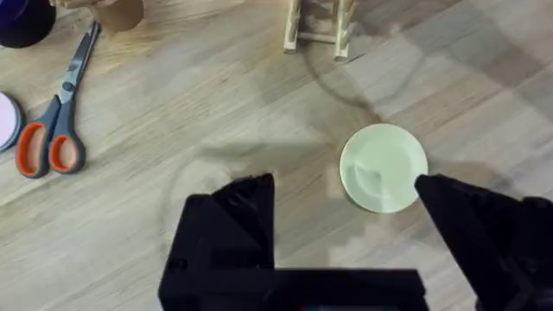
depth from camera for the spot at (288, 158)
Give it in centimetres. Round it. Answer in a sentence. Seen from the camera, the spot at (288, 158) lies at a depth of 41 centimetres.
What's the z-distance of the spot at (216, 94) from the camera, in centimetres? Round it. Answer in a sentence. The spot at (216, 94) appears at a camera distance of 41 centimetres.
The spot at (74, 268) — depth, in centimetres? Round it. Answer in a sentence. The camera sees the spot at (74, 268) at a depth of 38 centimetres.
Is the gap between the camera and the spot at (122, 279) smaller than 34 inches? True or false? True
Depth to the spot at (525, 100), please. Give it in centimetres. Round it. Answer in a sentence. In this image, the depth of the spot at (525, 100) is roughly 43 centimetres.
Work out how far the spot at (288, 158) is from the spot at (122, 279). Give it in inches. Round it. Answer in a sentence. The distance of the spot at (288, 158) from the spot at (122, 279) is about 10 inches.
